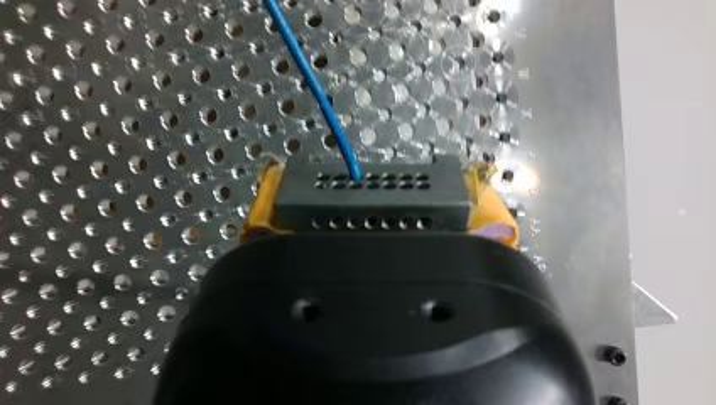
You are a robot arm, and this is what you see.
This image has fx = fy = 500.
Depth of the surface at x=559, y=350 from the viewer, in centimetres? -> 7.5
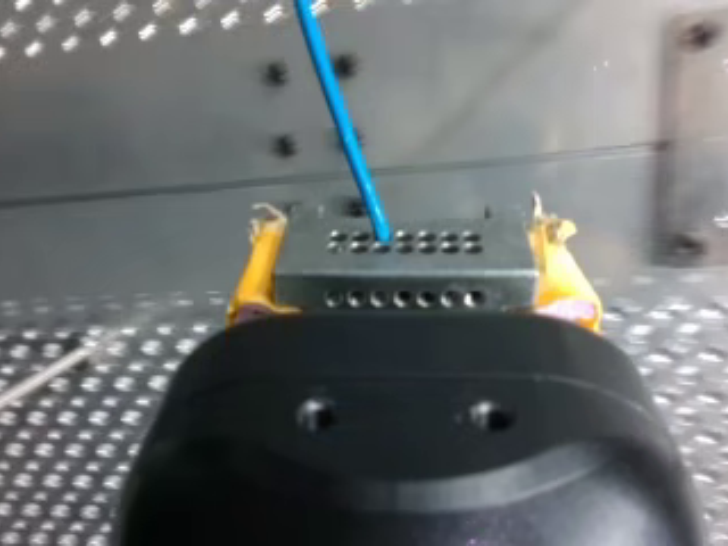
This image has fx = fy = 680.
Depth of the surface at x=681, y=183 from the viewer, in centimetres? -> 27.4
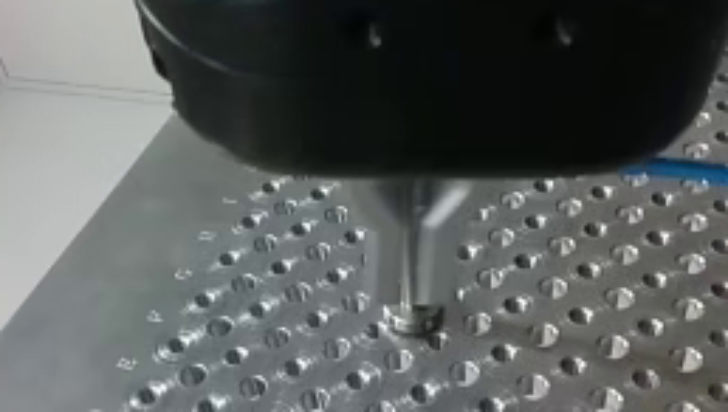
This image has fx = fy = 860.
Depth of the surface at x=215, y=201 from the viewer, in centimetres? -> 32.5
